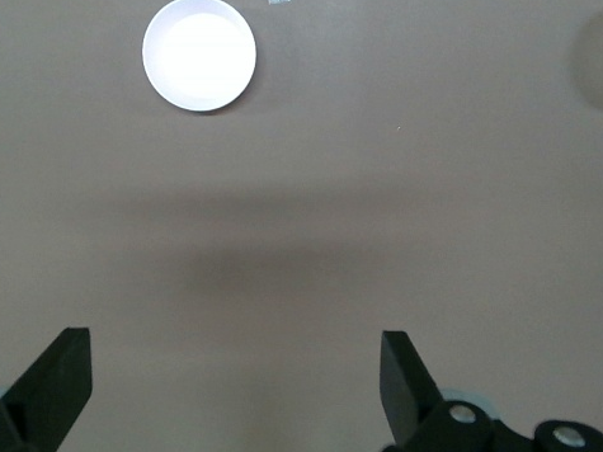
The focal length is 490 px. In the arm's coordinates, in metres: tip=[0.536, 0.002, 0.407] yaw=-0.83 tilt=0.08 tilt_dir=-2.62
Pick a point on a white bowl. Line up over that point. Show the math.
White bowl: at (198, 52)
Going straight down, the gripper lands at: (267, 147)
Error right in the picture ≈ -0.074 m
Error up in the picture ≈ 0.109 m
Picture right, in the arm's axes = (cos(yaw), sin(yaw)) = (cos(-0.83), sin(-0.83)) = (0.675, -0.738)
Picture up, in the arm's axes = (-sin(yaw), cos(yaw)) = (0.738, 0.675)
Move = error right × picture right + error up × picture up = -0.074 × (0.675, -0.738) + 0.109 × (0.738, 0.675) = (0.030, 0.128) m
Goal = tip + move = (0.536, 0.002) + (0.030, 0.128) = (0.566, 0.130) m
Distance to move = √(0.030² + 0.128²) = 0.131 m
Lined up to begin with (within 0.02 m)? 0.131 ≥ 0.02, so no
